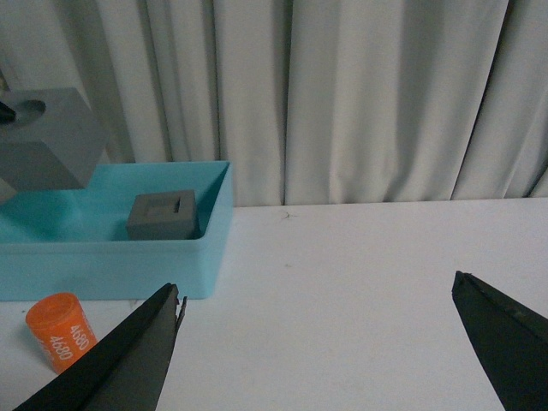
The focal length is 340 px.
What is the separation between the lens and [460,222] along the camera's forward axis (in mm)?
613

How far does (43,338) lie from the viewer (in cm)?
33.8

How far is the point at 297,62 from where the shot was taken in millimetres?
511

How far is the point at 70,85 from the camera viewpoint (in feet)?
1.736

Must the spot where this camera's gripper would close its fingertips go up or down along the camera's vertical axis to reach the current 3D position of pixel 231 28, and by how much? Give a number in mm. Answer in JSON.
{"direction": "up", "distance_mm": 282}

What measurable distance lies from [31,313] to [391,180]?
0.599 m

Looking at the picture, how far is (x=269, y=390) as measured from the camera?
355 millimetres

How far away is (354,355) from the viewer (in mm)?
388

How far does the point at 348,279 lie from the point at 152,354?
1.447 ft

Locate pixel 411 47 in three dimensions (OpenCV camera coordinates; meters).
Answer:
(0.212, -0.251, 0.523)

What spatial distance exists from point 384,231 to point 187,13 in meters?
0.457

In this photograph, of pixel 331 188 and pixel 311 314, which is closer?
pixel 311 314

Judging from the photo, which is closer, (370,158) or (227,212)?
(227,212)

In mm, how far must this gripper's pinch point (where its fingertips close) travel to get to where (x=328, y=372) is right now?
316

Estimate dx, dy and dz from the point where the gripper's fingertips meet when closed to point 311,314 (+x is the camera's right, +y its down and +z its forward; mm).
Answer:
(40, 114, 341)

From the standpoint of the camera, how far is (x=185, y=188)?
24.12 inches

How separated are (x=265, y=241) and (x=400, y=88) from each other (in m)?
0.337

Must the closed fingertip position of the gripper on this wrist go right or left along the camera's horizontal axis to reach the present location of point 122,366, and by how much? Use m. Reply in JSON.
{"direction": "left", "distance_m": 0.039}

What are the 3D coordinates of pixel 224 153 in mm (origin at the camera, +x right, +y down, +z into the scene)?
(-87, -98, 599)

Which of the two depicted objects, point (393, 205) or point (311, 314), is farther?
point (393, 205)

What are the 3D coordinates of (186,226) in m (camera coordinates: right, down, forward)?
(-0.126, 0.024, 0.487)

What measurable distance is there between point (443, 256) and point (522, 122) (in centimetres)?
27.0

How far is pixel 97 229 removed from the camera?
615 millimetres

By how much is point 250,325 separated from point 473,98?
1.622 ft

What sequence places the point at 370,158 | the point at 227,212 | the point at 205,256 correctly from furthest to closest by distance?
the point at 370,158
the point at 227,212
the point at 205,256

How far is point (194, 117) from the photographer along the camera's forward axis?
0.555m

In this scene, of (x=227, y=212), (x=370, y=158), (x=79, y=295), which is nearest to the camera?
(x=79, y=295)
